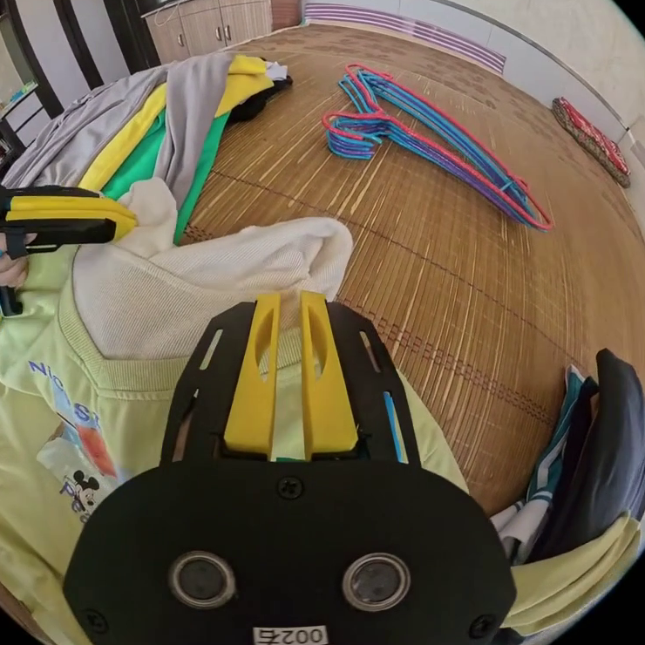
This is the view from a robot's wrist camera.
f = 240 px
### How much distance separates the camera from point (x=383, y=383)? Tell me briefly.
Roughly 8.0 cm.

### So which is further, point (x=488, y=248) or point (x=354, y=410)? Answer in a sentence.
Point (x=488, y=248) is the more distant one.

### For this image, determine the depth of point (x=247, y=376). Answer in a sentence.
The depth is 7.6 cm.

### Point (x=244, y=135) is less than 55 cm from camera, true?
Yes

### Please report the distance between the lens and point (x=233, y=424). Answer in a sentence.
I'd estimate 6.3 cm.

